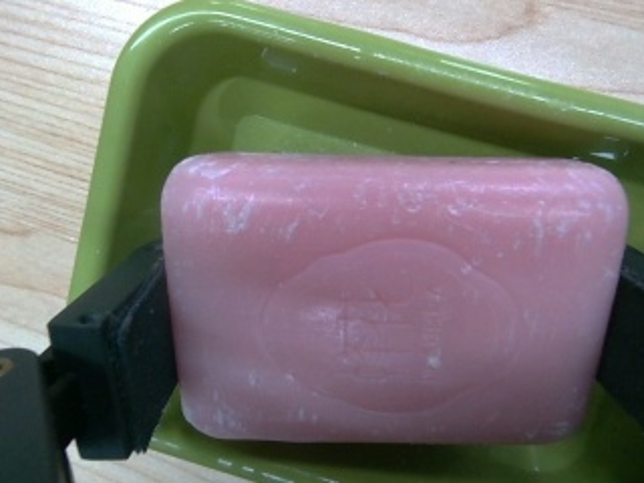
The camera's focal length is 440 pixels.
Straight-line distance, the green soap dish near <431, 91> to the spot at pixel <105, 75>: 0.09 metres.
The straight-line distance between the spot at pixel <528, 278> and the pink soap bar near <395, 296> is 0.02 metres.
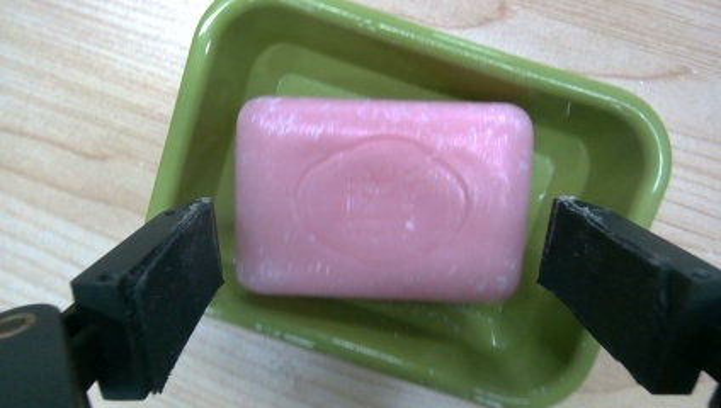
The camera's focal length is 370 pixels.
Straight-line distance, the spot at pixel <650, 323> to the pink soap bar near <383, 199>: 0.06 metres.
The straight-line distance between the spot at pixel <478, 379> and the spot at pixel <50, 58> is 0.17 metres.
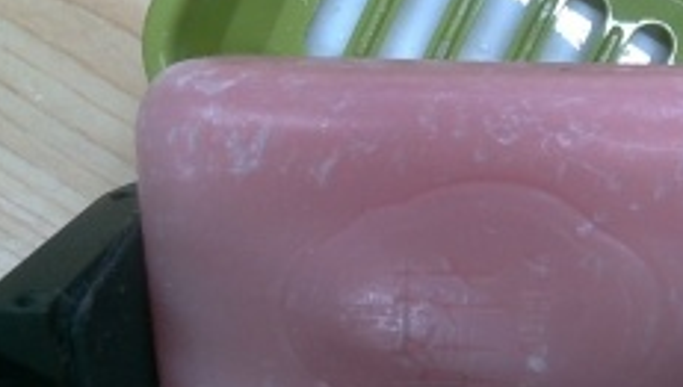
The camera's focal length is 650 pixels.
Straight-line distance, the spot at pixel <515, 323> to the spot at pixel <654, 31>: 0.10 metres.
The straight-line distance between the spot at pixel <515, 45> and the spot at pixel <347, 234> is 0.10 metres.
